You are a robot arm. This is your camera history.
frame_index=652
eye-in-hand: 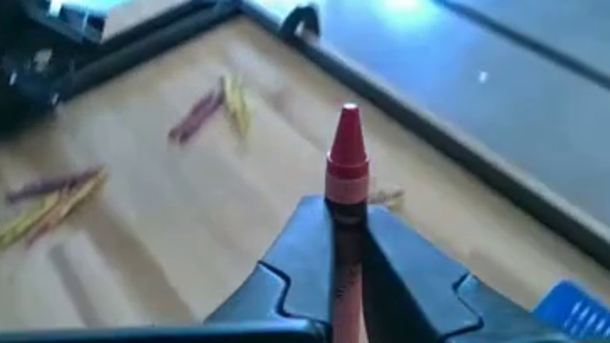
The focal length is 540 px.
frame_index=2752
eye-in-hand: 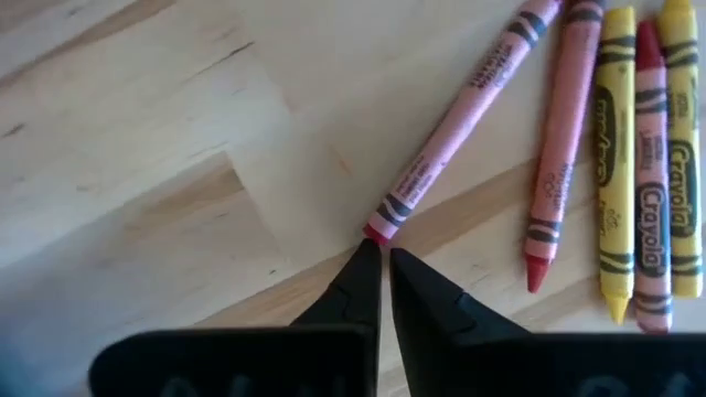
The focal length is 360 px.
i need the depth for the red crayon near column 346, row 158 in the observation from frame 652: 9.9 cm, roughly.
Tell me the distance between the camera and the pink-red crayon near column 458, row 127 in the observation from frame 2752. 10.0 cm from the camera.
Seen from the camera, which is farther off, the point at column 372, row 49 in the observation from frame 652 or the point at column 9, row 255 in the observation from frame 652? Probably the point at column 372, row 49 in the observation from frame 652.
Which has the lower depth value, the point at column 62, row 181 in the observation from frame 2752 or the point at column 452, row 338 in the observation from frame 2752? That would be the point at column 452, row 338 in the observation from frame 2752.
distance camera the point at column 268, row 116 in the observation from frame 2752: Somewhere near 10.2 cm.
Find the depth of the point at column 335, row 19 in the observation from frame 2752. Maybe 9.7 cm.
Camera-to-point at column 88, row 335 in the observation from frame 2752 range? Somewhere near 11.2 cm.
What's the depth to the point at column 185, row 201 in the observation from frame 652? Depth: 62.1 cm.
